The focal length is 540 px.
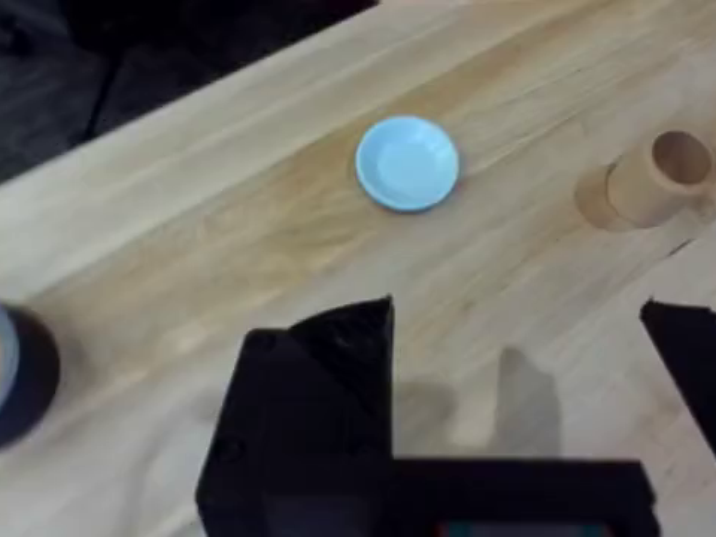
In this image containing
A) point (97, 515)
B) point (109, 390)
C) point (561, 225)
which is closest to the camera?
point (97, 515)

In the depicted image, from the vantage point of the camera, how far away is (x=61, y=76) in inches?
58.44

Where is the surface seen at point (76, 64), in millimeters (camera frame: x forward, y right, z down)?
(1496, -738, -537)

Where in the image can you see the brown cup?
(664, 176)

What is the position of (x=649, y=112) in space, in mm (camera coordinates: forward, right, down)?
(451, 251, -134)

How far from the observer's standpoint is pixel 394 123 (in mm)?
430

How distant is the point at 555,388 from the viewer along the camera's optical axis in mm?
376

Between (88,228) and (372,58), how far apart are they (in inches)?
10.25

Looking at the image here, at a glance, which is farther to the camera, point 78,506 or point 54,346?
point 54,346

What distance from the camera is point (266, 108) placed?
1.459 ft

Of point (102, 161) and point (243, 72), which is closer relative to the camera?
point (102, 161)

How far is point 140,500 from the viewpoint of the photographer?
0.351 meters

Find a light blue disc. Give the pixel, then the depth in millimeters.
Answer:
(407, 161), 428 millimeters

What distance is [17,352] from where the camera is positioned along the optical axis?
1.089 feet

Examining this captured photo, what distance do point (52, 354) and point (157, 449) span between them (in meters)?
0.094

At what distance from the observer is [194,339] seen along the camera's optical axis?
0.384 metres

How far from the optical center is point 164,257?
0.403m

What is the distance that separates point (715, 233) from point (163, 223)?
0.429m

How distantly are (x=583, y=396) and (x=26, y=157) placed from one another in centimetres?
147.3
